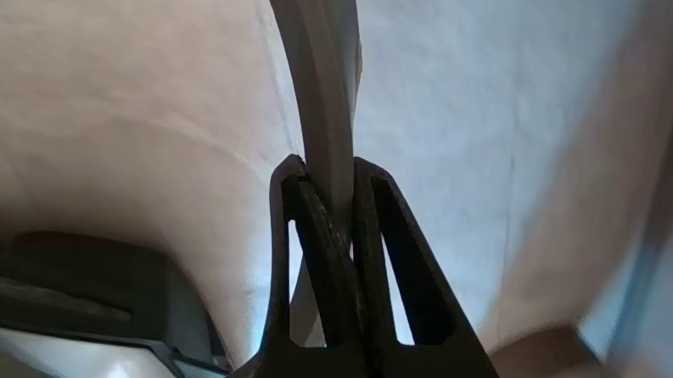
Which one is deeper in the image, the surface at x=230, y=138 or the surface at x=83, y=304? Answer: surface at x=230, y=138
Where along the depth axis is the surface at x=157, y=8, counting from the camera? (Unit: centimeters) No need to be exact. Answer: 54
Please tell me the depth of the surface at x=383, y=71 as seen from the camera. (Unit: centimeters) No need to be exact. Answer: 66
Distance, the surface at x=83, y=304 to the surface at x=157, y=8? (Unit: centimeters) No need to be exact. Answer: 30
depth check: the surface at x=210, y=14 vs the surface at x=35, y=320, which is farther Answer: surface at x=210, y=14
Say whether the surface at x=257, y=207 is located less than 40 cm from the camera that shot this. Reply YES or NO. Answer: NO
How far is the surface at x=383, y=71 away from the surface at x=210, y=14? (Unit: centimeters) No need to be exact. Answer: 21
How far is the surface at x=230, y=138 located from the surface at x=35, y=320? (Unit: centimeters) No need to be exact. Answer: 31
